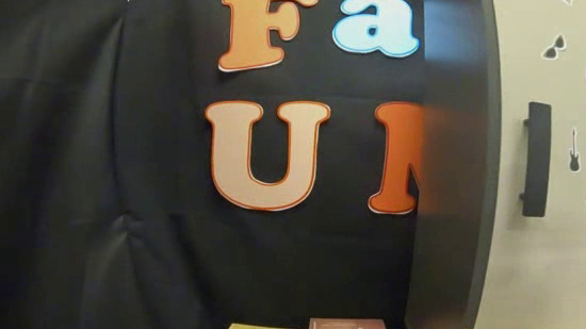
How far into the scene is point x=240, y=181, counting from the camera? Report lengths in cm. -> approximately 90.4 centimetres
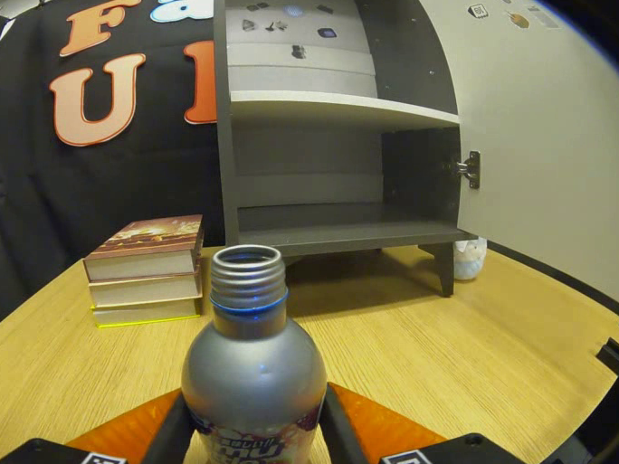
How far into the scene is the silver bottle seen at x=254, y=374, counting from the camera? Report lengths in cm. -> approximately 9.1 centimetres
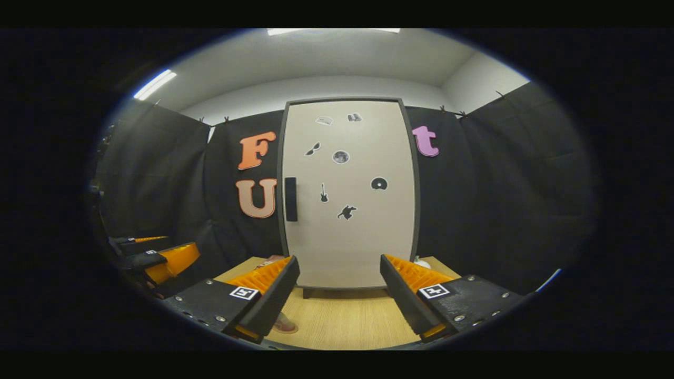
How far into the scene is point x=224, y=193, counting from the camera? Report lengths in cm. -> approximately 93.8 centimetres
